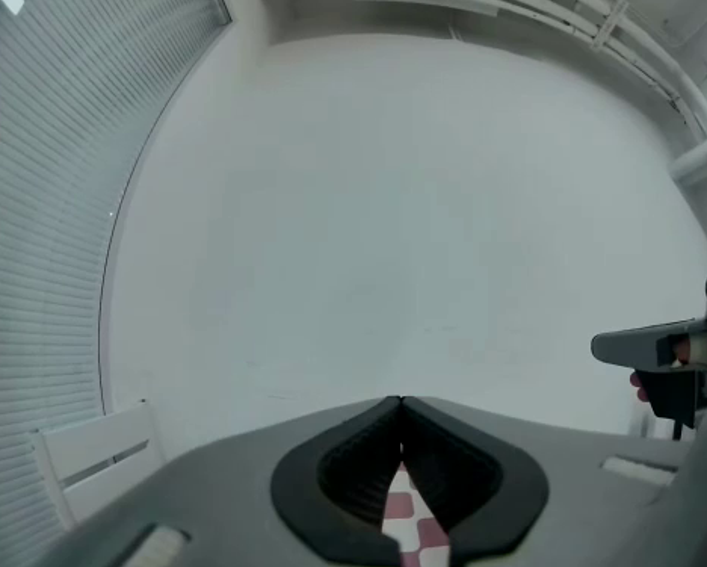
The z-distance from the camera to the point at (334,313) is 0.647 m.
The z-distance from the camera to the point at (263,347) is 0.661 m.
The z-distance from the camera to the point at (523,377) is 0.532 m.
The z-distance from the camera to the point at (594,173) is 0.596 m.
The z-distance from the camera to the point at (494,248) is 0.611 m.
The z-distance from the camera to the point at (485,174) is 0.656 m.
